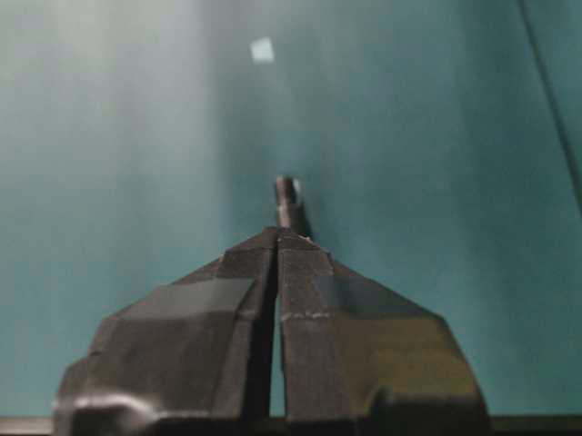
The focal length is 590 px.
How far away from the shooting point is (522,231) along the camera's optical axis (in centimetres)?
31.6

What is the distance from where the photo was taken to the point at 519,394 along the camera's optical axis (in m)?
0.299

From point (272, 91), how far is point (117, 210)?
11.2cm

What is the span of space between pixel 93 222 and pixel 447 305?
0.658 ft

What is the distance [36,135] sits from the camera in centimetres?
34.8

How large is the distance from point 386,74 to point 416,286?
122mm

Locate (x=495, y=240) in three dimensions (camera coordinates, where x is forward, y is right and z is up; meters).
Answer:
(0.315, 0.111, -0.007)

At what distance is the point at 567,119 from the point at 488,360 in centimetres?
14.2

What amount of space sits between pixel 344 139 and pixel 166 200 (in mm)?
106

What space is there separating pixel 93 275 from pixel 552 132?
26.8cm

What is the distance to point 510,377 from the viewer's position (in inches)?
11.84

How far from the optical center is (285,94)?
343mm

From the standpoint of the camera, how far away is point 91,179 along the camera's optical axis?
341 mm

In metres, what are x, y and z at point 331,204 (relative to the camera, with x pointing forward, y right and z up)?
(0.326, 0.024, 0.012)

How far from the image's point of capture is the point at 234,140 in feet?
1.118

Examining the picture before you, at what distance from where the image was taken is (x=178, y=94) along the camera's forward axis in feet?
1.142

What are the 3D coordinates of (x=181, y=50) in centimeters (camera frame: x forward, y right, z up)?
(35.3, -6.3, 10.5)

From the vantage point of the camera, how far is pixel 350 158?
33.2 cm
